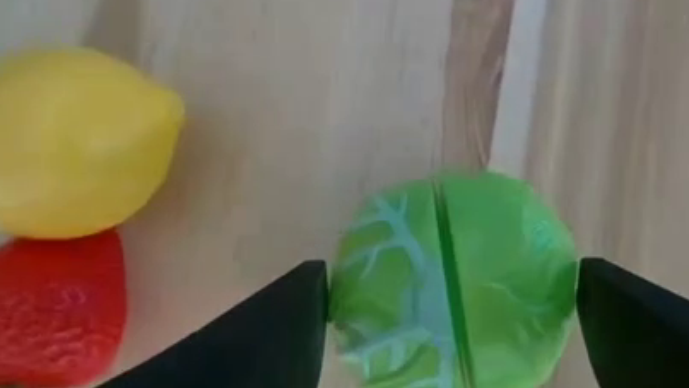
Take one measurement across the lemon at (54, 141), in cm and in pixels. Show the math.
Actual span ≈ 4.2 cm
Edge pixels: (27, 236), (82, 48)
Span in pixels = √((82 − 27)² + (236 − 48)²) = 196 px
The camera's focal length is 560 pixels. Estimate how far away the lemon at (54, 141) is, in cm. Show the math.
Depth = focal length × actual span / span in pixels = 560 × 4.2 / 196 = 12.0 cm
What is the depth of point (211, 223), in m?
0.144
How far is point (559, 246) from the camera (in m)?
0.109
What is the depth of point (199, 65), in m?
0.148
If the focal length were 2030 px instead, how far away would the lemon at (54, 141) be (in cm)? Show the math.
Depth = focal length × actual span / span in pixels = 2030 × 4.2 / 196 = 43.5 cm
